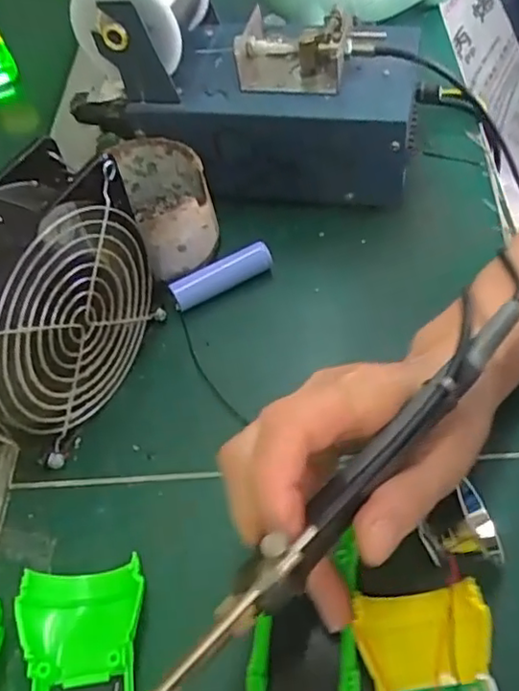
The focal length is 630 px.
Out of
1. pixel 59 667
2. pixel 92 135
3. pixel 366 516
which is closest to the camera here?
pixel 366 516

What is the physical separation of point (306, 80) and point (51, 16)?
0.541 metres

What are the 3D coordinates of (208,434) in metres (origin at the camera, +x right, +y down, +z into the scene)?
(-0.027, 0.048, 0.340)

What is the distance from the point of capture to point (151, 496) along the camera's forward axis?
0.318 m

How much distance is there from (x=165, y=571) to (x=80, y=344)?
0.117m

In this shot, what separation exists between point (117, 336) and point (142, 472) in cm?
7.3

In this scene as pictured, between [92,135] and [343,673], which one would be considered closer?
[343,673]

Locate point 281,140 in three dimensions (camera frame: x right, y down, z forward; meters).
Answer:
(0.014, -0.126, 0.396)

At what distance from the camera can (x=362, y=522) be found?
0.210 meters

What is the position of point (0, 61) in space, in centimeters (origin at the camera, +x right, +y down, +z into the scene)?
(-23.5, -25.8, 60.3)

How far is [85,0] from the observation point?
0.364 meters

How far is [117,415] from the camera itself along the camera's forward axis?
352mm

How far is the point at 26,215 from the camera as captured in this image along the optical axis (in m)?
0.278

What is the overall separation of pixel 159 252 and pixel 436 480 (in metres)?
0.221

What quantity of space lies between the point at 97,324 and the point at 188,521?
4.27 inches

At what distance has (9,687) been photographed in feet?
0.901

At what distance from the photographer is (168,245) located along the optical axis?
379 millimetres

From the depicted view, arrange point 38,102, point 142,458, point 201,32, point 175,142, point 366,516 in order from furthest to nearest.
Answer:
point 38,102
point 201,32
point 175,142
point 142,458
point 366,516

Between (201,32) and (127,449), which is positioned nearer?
(127,449)

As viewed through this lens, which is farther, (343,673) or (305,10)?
(305,10)

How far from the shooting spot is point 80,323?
0.312 m

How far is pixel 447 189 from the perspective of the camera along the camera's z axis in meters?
0.433

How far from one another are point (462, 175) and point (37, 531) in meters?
0.353
